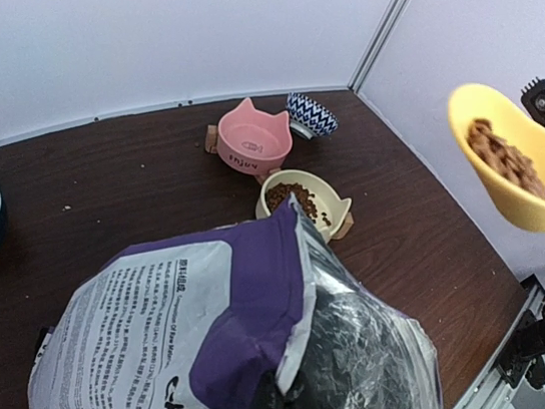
Prompt: Which sits in front relative to the camera, the spot at pixel x=306, y=108 or the spot at pixel x=247, y=233?
Response: spot at pixel x=247, y=233

Prompt: What's the camera depth reading for the spot at pixel x=184, y=96 in cm? Leave out the unit.
Response: 65.9

Prompt: Say how far the spot at pixel x=247, y=233 is from the spot at pixel x=161, y=366. [cm] Leave out the unit.
Response: 7.8

Prompt: Quick one: the spot at pixel x=403, y=297 nearer the lens than the spot at pixel x=161, y=366? Reply YES or NO.
Response: NO

Prompt: closest to cam between the spot at pixel x=66, y=14 and the spot at pixel x=147, y=252?
Response: spot at pixel x=147, y=252

Prompt: How far is the spot at pixel x=306, y=108 from the spot at pixel x=147, y=252 in cm? Leave out the unit.
Response: 47.2

